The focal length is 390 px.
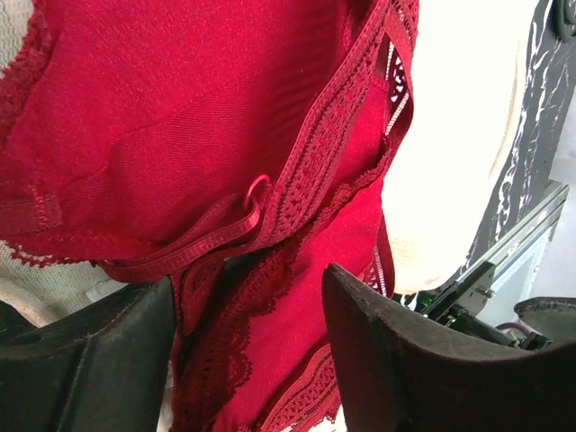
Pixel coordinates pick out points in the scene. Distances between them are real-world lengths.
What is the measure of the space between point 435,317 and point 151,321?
1.135 feet

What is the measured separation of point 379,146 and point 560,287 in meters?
0.600

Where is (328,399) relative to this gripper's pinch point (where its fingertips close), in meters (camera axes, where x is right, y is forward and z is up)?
(0.035, 0.055, -0.076)

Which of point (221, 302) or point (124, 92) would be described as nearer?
point (124, 92)

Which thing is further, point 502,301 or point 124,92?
point 502,301

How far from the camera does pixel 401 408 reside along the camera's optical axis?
6.9cm

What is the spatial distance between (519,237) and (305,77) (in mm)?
474

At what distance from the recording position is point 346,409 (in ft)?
0.355

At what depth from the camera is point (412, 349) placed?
66 millimetres

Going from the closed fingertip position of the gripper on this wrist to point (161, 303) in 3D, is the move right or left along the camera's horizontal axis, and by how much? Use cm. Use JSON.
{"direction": "left", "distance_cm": 2.3}

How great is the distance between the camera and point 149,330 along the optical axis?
0.333 feet

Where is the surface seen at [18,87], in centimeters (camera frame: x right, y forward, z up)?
(-4.8, 6.5, 2.3)

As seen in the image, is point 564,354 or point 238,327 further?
point 238,327

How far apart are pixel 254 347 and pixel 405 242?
0.154 m

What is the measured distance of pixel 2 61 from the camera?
0.323 ft

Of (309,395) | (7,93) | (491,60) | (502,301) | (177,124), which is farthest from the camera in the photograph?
(502,301)

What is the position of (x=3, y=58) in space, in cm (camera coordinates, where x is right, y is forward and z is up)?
(-7.7, 9.8, 4.3)

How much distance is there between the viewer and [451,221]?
307 mm

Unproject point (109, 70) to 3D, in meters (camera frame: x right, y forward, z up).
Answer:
(-0.036, 0.075, 0.029)

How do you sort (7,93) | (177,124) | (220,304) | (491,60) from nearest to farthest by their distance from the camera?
(7,93), (177,124), (220,304), (491,60)

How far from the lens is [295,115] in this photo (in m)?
0.114

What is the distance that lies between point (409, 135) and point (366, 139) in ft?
0.352

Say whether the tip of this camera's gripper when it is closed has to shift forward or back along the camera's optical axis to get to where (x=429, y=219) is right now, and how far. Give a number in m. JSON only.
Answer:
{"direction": "forward", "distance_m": 0.142}

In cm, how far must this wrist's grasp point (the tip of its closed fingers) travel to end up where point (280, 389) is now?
7.4

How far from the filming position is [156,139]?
0.088 meters

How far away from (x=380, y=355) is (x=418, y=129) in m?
0.200

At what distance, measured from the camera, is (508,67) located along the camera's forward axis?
0.302 m
